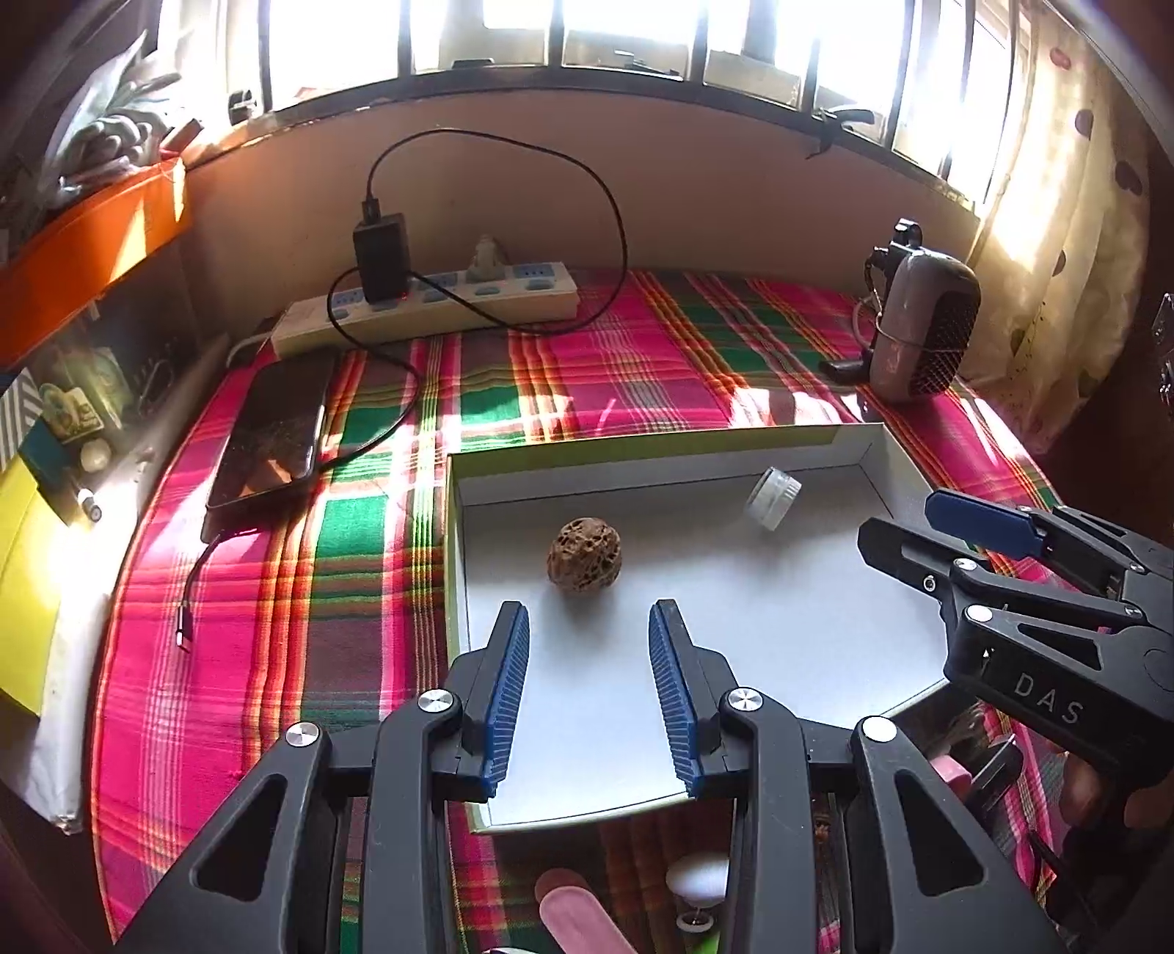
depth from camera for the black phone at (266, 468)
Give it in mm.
206 mm
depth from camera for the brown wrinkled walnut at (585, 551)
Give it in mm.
168 mm
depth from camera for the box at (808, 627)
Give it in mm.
179 mm
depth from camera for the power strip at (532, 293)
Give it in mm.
323 mm
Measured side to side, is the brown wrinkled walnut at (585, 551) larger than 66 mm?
no
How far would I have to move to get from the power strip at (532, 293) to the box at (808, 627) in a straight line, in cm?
29.6 cm
